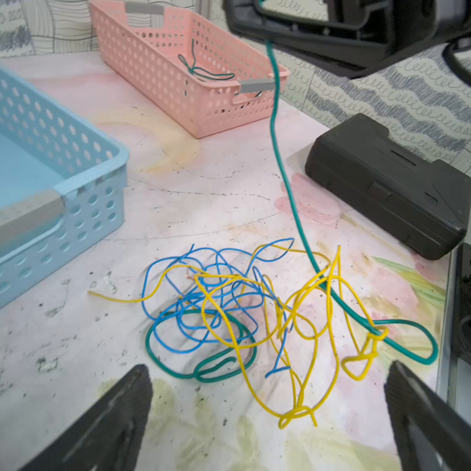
How far apart sideways are the gripper tips and the pink basket at (211,106), and in what direction, in cm? Count left as positive.
+8.1
What left/right and up/down correction puts the blue basket at (12,175) dead ahead of the jaws, in cm? Positive means left and down.
(+25.8, -1.3)
How far are you from the black case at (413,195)? Measure from the fingertips. Answer in cm.
33.3
How much higher or lower than the tool line is the pink basket at (211,106), as seen by the wrist camera, in cm? Count down as positive.
-6.3
How far should the end effector advance along its axis to be level with the blue basket at (12,175), in cm?
19.9
